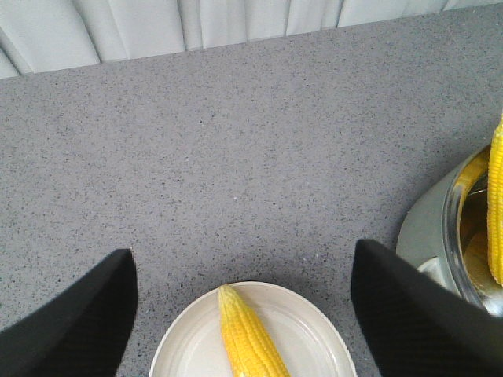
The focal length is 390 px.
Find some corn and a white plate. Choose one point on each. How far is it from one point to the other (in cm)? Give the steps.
Corn: at (254, 356), depth ≈ 35.8 cm
White plate: at (311, 347), depth ≈ 39.5 cm
Difference in the image plane ≈ 6.0 cm
Depth difference = 39.5 − 35.8 = 3.7 cm
Straight-line distance = √(difference in the image plane² + depth difference²) = √(6.0² + 3.7²) = 7.0 cm
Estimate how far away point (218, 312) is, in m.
0.41
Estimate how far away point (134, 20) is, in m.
0.53
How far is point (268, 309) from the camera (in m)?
0.41
